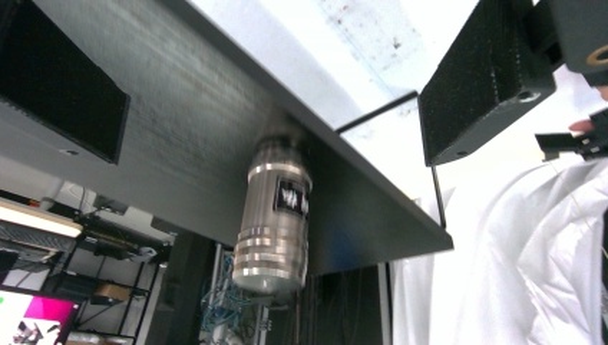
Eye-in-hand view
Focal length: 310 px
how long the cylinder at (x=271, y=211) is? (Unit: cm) roughly 9 cm
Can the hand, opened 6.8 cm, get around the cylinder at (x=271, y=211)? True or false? true
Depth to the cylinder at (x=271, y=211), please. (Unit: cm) roughly 17 cm
